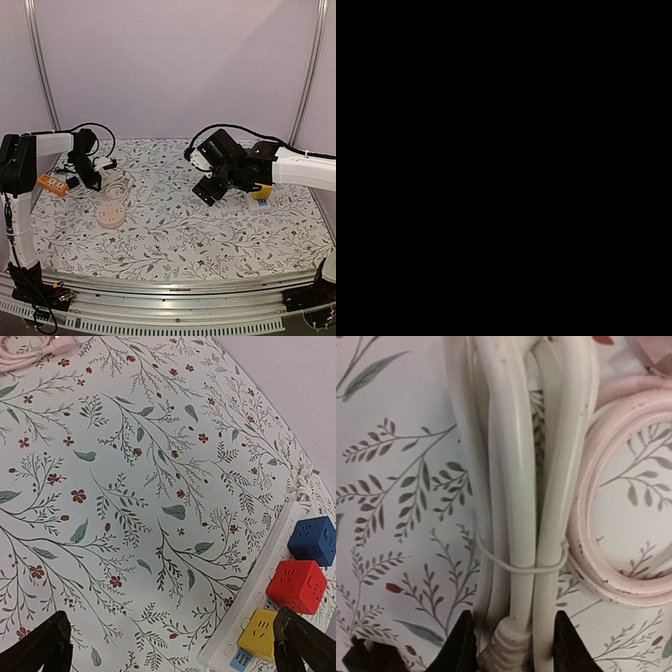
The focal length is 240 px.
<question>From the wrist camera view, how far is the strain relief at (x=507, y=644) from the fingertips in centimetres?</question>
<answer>about 2.0 centimeters</answer>
